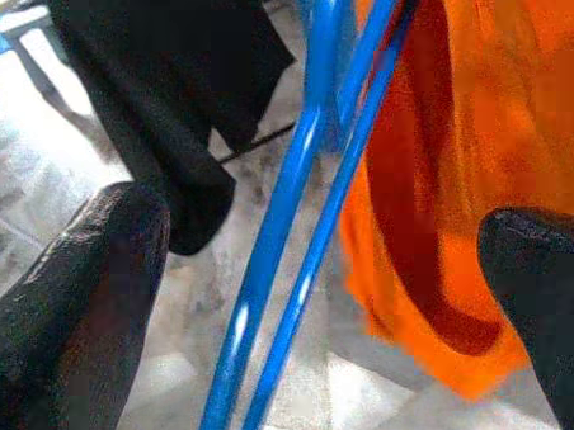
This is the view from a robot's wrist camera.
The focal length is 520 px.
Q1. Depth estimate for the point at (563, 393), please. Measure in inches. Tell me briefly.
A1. Maybe 3.1 inches.

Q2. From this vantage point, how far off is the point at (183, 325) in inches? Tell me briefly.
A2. I'd estimate 42.8 inches.

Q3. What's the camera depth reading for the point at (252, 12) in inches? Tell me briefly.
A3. It's about 33.0 inches away.

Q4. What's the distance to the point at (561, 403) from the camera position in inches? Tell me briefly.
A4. Estimated at 3.1 inches.

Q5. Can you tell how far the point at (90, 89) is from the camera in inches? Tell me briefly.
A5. Roughly 25.2 inches.

